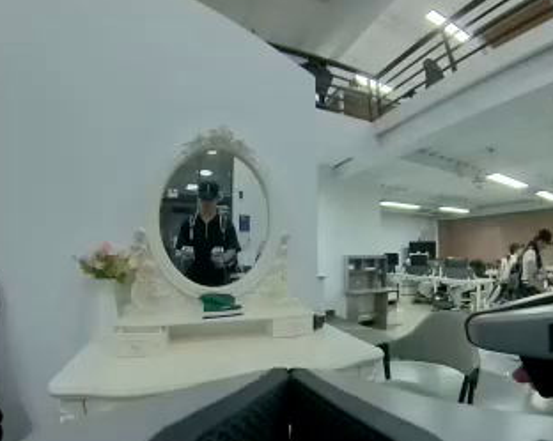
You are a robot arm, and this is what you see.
Depth comparison between the spot at pixel column 194, row 273 and the spot at pixel column 335, row 202: which is farther?

the spot at pixel column 335, row 202

whether the spot at pixel column 286, row 165 is farther from the viewer than the spot at pixel column 405, row 66
Write 1 for yes and 0 for no.

0

how far away is the spot at pixel column 293, row 227 from the camera in this shot

1.21 meters

The spot at pixel column 293, row 227 from the spot at pixel column 194, row 273, distance?

0.48 meters

Who's closer to the camera, the spot at pixel column 474, row 335 or the spot at pixel column 458, row 231?

the spot at pixel column 474, row 335

How distant is the spot at pixel column 458, row 231 from the spot at pixel column 335, row 202?

3.46 meters

